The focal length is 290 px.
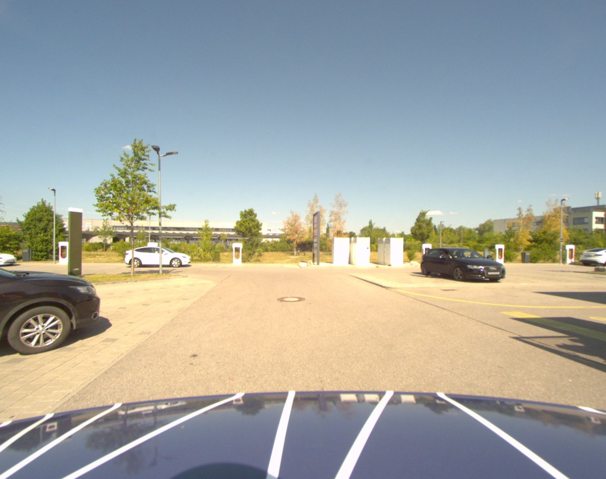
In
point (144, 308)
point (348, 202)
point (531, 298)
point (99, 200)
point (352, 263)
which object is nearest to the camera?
point (144, 308)

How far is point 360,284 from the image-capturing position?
39.3 feet

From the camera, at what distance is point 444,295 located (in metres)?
9.36

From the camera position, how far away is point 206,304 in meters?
8.08

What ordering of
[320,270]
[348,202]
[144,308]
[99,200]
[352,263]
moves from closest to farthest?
[144,308]
[99,200]
[320,270]
[352,263]
[348,202]

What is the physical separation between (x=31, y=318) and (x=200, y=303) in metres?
4.47

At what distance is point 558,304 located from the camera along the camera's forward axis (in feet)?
26.0

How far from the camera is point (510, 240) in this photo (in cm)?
6056

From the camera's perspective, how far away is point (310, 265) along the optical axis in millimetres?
22789

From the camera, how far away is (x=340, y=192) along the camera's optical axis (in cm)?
4272

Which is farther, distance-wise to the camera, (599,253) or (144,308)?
(599,253)

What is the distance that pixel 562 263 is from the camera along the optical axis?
2822 centimetres

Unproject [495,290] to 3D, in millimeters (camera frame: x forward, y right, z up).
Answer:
(10280, 6642, -1767)

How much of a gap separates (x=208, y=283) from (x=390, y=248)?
15777 millimetres

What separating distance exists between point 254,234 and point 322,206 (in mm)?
16645

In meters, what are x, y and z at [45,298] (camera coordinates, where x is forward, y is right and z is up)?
(4.05, -3.75, -0.86)

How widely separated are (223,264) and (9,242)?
1944 centimetres

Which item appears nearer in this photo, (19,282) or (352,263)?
(19,282)

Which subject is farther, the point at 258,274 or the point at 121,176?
the point at 258,274

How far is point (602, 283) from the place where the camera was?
1252 cm

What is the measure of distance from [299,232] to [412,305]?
33890 millimetres

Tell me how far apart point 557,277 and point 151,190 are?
800 inches

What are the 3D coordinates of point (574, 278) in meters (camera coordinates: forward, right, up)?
(14.52, 13.10, -1.90)
